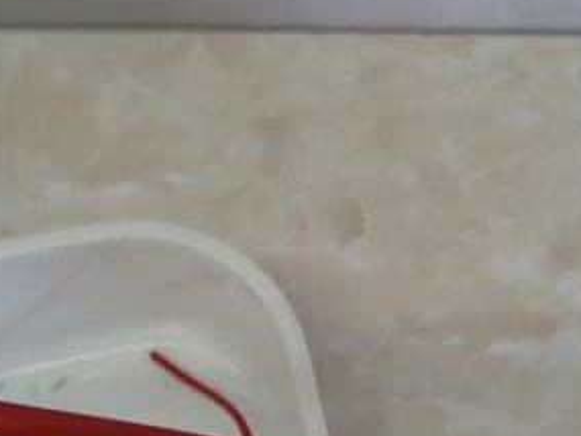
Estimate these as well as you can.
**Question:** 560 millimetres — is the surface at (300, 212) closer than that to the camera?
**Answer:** Yep

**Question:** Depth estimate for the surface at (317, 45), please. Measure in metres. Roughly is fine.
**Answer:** The camera is 0.32 metres from the surface at (317, 45).

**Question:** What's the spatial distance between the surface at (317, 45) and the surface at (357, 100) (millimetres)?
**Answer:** It's about 30 millimetres.

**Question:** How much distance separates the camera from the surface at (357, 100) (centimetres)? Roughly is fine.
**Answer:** 31 centimetres or so.

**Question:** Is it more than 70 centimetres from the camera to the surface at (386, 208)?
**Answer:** Nope

